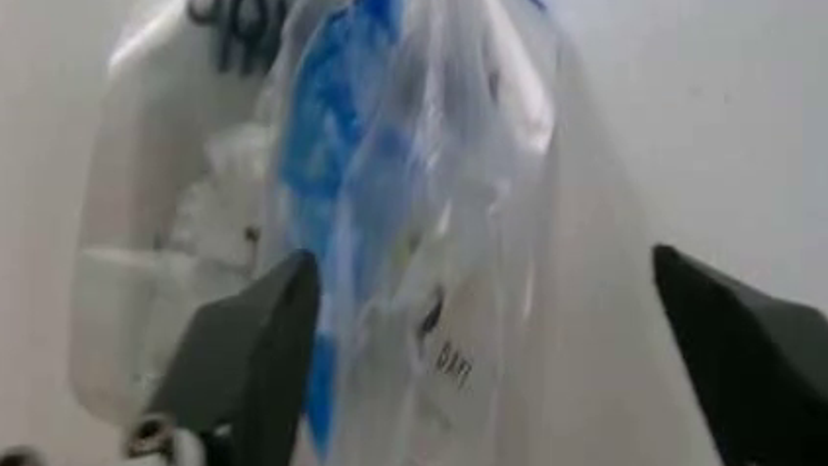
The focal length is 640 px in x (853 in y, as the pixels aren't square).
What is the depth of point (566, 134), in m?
0.434
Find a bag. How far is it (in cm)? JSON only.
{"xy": [384, 151], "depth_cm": 37.4}
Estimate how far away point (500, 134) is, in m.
0.372
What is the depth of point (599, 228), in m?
0.437
